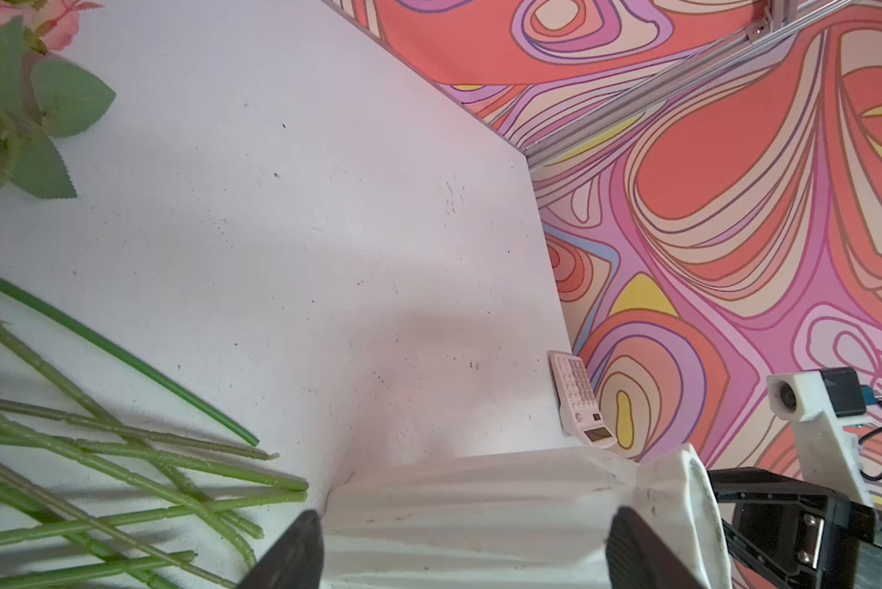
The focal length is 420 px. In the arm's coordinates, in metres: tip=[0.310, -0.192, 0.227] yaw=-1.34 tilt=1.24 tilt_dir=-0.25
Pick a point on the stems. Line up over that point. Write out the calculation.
Stems: at (53, 446)
Spot straight below the gripper: (104, 553)
Gap right in the image ~ -0.037 m
Gap up in the image ~ 0.039 m
Image right, in the arm's axes = (cos(yaw), sin(yaw)) = (cos(-1.34), sin(-1.34)) = (0.229, -0.973)
Image up, in the arm's axes = (-sin(yaw), cos(yaw)) = (0.973, 0.229)
Move = gap right * image right + gap up * image up = -0.037 * (0.229, -0.973) + 0.039 * (0.973, 0.229) = (0.029, 0.045) m
New position = tip + move = (0.310, -0.192) + (0.029, 0.045) = (0.339, -0.147) m
Distance to move = sqrt(0.029**2 + 0.045**2) = 0.054 m
Lined up to begin with (within 0.02 m)? 0.054 >= 0.02, so no
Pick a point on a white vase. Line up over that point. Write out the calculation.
White vase: at (480, 531)
Spot straight below the gripper: (104, 553)
Gap right in the image ~ 0.112 m
Gap up in the image ~ 0.008 m
Image right, in the arm's axes = (cos(yaw), sin(yaw)) = (cos(-1.34), sin(-1.34)) = (0.229, -0.973)
Image up, in the arm's axes = (-sin(yaw), cos(yaw)) = (0.973, 0.229)
Move = gap right * image right + gap up * image up = 0.112 * (0.229, -0.973) + 0.008 * (0.973, 0.229) = (0.033, -0.107) m
New position = tip + move = (0.310, -0.192) + (0.033, -0.107) = (0.343, -0.299) m
Distance to move = sqrt(0.033**2 + (-0.107)**2) = 0.112 m
Lined up to begin with (within 0.02 m)? 0.112 >= 0.02, so no
